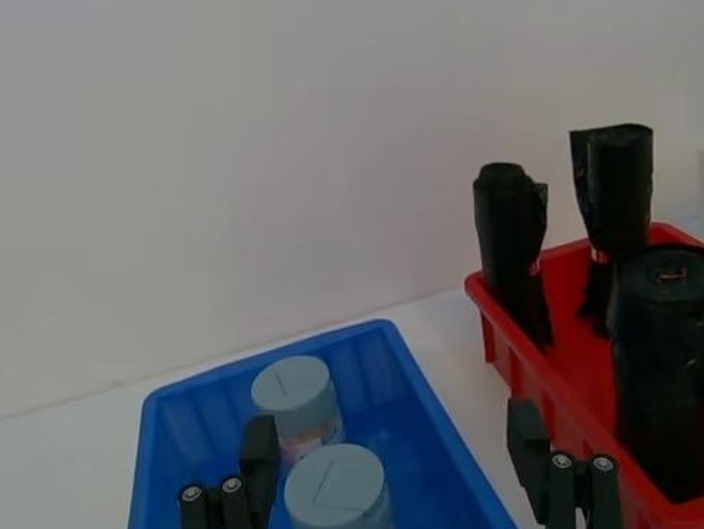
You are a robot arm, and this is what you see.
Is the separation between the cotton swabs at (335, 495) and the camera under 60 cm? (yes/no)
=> Yes.
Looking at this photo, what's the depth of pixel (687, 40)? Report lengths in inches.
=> 19.8 in.
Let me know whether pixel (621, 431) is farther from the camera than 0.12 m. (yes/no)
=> Yes.
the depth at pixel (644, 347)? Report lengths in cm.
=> 23.3 cm.
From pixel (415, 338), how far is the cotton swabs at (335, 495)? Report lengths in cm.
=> 24.5 cm.
